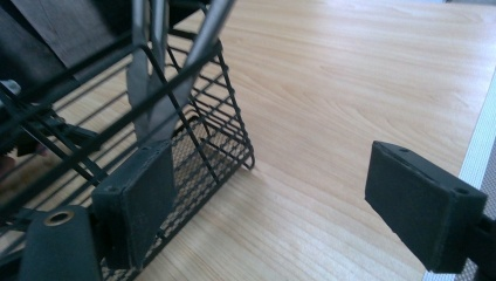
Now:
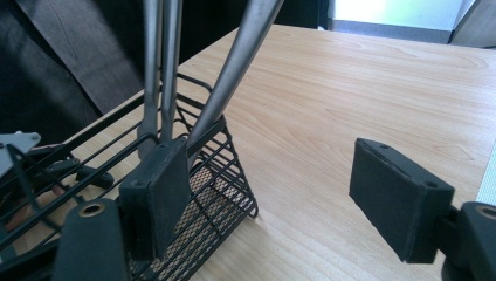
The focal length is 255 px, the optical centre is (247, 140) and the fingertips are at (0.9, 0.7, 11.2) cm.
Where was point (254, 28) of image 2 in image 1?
out of view
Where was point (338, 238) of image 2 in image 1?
[336, 183]
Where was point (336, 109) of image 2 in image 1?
[330, 66]
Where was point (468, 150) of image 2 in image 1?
[463, 98]
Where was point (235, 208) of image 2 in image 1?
[232, 160]
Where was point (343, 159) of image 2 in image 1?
[340, 112]
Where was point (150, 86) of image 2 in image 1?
[141, 19]
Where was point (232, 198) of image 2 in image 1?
[231, 151]
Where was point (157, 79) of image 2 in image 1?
[146, 11]
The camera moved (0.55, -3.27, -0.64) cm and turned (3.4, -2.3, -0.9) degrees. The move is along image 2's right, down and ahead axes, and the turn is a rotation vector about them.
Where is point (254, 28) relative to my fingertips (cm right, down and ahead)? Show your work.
Match in image 1: out of view, so can't triangulate
Depth ≈ 12.2 cm
Right of the camera = (x - centre x) * depth / focal length = (254 - 247) * 12.2 / 255 = 0.3 cm
Down from the camera = (y - centre y) * depth / focal length = (28 - 140) * 12.2 / 255 = -5.4 cm
From the fingertips = (right, down, depth) - fingertips = (0.3, -5.4, 12.2) - (0.9, 0.7, 11.2) = (-0.6, -6.1, 1.0) cm
Would closing now pinch that exact spot? no
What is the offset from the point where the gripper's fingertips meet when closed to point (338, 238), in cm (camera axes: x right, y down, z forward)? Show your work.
Match in image 1: (336, 183)
Lens distortion: small
Without the rotation = (336, 183) rotated by (-3.4, 2.3, 0.9) degrees = (348, 201)
Parallax in y = 201 - 238 = -37 px
Pixels from centre = 201 - 140 = 61 px
Depth = (focal length * move down - pixels from centre * move ahead) / parallax = (255 * (-3.27) - 61 * (-0.64)) / (-37) = (-833.85 - (-39.04)) / (-37) = -794.81 / (-37) = 21.5 cm
Right of the camera = (x - centre x) * depth / focal length = (338 - 247) * 21.5 / 255 = 7.7 cm
Down from the camera = (y - centre y) * depth / focal length = (238 - 140) * 21.5 / 255 = 8.3 cm
From the fingertips = (right, down, depth) - fingertips = (7.7, 8.3, 21.5) - (0.9, 0.7, 11.2) = (6.8, 7.6, 10.3) cm
Would closing now pinch that exact spot? no
